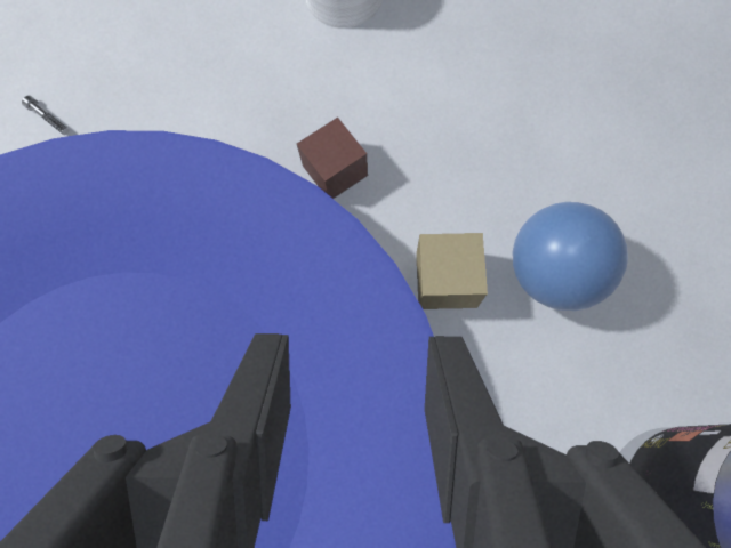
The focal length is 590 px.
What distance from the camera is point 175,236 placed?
0.251 meters

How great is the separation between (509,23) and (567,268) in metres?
0.142

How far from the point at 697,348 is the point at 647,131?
10.0cm

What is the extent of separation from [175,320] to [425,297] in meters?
0.105

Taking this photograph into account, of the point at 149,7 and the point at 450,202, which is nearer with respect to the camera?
the point at 450,202

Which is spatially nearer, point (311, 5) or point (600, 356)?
point (600, 356)

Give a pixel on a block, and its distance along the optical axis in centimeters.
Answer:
[334, 158], 24.6 centimeters

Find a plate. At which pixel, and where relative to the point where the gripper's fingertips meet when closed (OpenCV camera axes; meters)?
(175, 313), offset (-0.078, -0.006, 0.115)

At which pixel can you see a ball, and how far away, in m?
(570, 256), 0.211 m

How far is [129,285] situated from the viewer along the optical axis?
251 millimetres

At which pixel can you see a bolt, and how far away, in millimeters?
(43,114), 274 millimeters

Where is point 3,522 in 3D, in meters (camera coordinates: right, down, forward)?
(-0.139, 0.095, 0.226)

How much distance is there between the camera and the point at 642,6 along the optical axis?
11.33 inches

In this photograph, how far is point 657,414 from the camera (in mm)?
234

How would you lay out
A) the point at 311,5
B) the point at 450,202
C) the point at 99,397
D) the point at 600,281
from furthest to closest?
the point at 311,5
the point at 450,202
the point at 99,397
the point at 600,281

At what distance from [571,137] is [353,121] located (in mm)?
100

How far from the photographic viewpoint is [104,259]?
0.828ft

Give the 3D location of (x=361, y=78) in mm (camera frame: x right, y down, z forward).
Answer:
(-2, -93, 281)

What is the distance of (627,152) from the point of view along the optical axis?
0.266m

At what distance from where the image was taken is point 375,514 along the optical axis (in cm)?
21.5

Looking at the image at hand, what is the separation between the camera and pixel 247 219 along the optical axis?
246 mm
